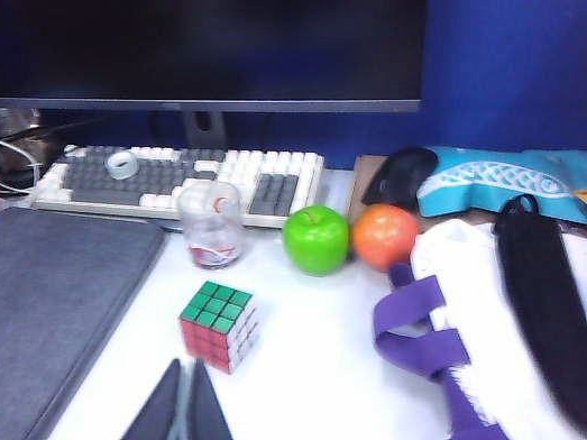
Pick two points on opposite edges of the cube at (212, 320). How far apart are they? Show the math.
True size ≈ 8.0 cm
Opposite edges: (185, 307), (254, 341)
Size in pixels = √((254 − 185)² + (341 − 307)²) = 77 px
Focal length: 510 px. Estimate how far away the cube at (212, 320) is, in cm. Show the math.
Depth = focal length × true size ÷ size in pixels = 510 × 8.0 ÷ 77 = 53.0 cm
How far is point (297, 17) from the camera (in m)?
0.552
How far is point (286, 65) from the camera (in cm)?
58.8
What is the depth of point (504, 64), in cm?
64.3
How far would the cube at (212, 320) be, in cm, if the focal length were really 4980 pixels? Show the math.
Depth = focal length × true size ÷ size in pixels = 4980 × 8.0 ÷ 77 = 517.4 cm
